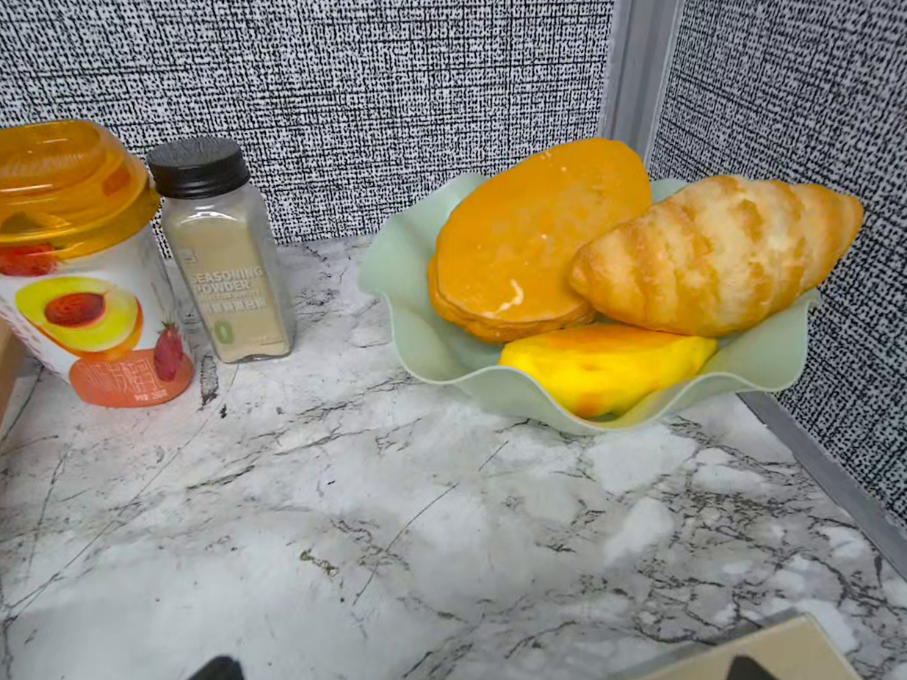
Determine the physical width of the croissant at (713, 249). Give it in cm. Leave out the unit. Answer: 7.1
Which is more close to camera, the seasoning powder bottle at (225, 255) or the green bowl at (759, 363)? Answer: green bowl
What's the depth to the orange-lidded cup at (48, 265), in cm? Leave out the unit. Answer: 20.7
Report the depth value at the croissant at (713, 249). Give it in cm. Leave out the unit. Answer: 22.4
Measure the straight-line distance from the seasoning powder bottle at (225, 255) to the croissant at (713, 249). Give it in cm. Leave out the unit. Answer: 24.1
